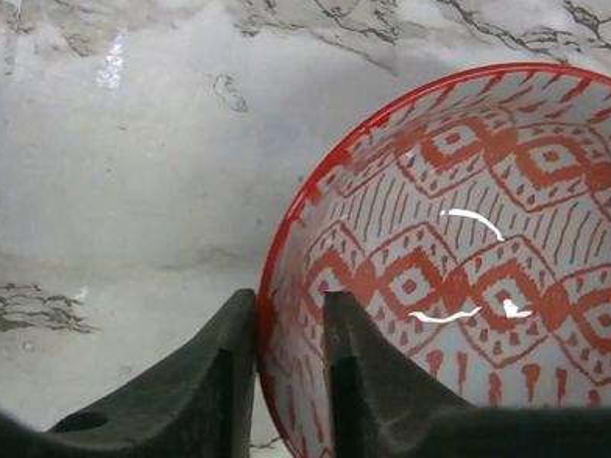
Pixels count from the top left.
What's the distance to the reddish-pink patterned bowl at column 536, row 236 from the camera position? Report lengths in mm. -> Maybe 178 millimetres.
What's the straight distance from the reddish-pink patterned bowl at column 536, row 236 over to the surface at column 162, row 217? Report lengths in mm. -> Approximately 110 millimetres.
What's the depth to the surface at column 30, row 197? Report lengths in mm. -> Its depth is about 177 millimetres.
